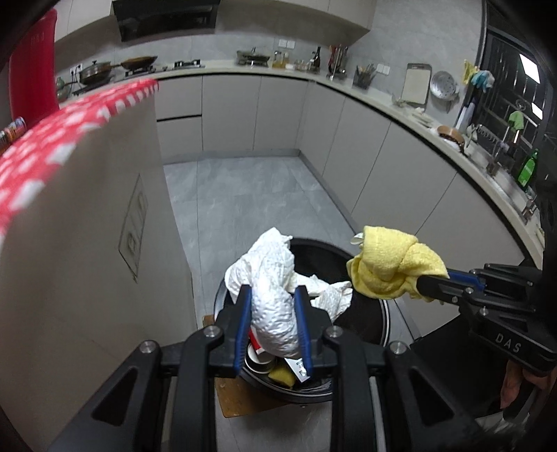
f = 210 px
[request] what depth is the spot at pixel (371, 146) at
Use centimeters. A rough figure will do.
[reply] About 99 cm.
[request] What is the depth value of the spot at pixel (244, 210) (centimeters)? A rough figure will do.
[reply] About 133 cm.
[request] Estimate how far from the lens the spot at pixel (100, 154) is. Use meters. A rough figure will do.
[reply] About 0.17 m.
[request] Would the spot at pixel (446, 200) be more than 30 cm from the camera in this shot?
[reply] Yes.
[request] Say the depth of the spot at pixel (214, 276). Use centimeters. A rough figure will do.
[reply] About 101 cm.
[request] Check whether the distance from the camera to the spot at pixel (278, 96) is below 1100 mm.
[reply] No.
